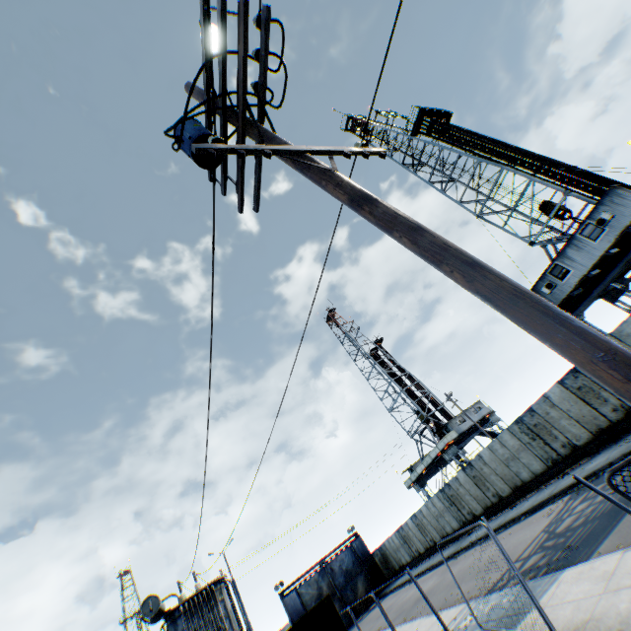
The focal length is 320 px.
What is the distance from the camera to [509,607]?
8.88m

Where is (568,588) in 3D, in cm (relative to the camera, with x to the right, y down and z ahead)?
(598, 645, 746)

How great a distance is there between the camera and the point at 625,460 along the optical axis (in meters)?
3.76

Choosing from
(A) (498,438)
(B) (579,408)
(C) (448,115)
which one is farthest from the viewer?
(C) (448,115)

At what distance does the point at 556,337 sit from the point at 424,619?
60.7 feet

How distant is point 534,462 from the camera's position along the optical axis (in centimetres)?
1933

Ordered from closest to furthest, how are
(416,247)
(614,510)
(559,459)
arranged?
(416,247) → (614,510) → (559,459)

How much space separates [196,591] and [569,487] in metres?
18.4

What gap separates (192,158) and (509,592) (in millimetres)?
14324

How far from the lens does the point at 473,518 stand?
2450cm

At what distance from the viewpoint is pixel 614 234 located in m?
16.4

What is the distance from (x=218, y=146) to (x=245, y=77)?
60.8 inches

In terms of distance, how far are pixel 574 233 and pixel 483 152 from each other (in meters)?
11.4

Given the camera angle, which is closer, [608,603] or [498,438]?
[608,603]

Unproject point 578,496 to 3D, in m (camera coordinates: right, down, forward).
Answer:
(11.21, 7.72, 13.46)

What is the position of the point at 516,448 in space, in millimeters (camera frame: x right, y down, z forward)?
(12788, 8452, 20109)

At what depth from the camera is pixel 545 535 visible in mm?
12352

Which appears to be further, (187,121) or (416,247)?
(187,121)

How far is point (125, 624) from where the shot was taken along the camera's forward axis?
239 feet

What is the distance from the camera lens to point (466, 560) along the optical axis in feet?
61.5

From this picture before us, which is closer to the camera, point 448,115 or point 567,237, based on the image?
point 567,237

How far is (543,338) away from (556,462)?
22.4 meters

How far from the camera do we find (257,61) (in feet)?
12.6
